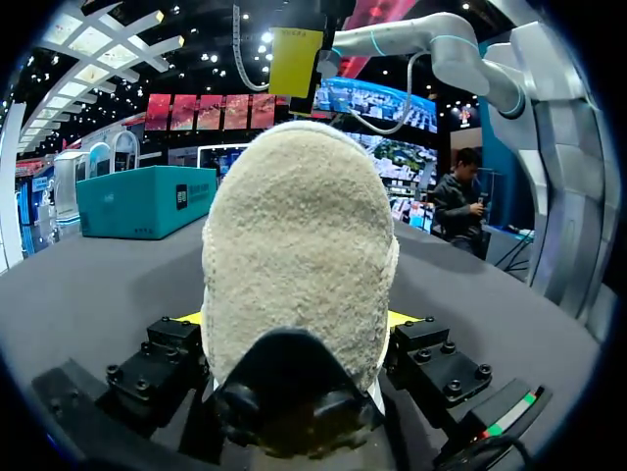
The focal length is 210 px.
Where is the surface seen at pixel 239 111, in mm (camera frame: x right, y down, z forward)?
(-1808, -3308, 4636)

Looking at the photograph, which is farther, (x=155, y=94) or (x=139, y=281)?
(x=155, y=94)

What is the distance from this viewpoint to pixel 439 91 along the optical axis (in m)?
3.215

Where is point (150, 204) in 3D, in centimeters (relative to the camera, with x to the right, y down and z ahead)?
(-28.9, -5.6, 30.0)

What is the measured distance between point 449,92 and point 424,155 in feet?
8.800

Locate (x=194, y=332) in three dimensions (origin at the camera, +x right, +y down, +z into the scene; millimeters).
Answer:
(-44, 38, 66)

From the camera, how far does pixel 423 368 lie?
48mm

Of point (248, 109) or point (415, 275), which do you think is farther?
point (248, 109)

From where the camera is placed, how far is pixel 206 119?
174.67 inches

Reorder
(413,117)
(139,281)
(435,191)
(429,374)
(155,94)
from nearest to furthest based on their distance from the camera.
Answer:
(429,374)
(139,281)
(435,191)
(413,117)
(155,94)

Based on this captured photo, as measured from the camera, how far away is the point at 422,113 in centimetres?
289.1

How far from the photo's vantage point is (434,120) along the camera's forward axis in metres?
2.948

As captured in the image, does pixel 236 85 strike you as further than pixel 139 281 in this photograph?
Yes

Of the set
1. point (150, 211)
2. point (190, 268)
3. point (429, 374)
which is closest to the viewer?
point (429, 374)

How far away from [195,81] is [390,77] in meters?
4.959

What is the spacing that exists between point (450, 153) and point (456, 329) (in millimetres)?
4921

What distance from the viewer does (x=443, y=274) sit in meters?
0.240

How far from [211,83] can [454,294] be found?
627.0cm

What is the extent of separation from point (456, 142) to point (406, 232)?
15.105ft

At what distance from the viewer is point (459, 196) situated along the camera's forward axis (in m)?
1.225

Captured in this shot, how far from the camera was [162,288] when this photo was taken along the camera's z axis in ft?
0.576

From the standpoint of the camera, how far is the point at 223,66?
379.6 centimetres

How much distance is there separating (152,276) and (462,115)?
17.557ft
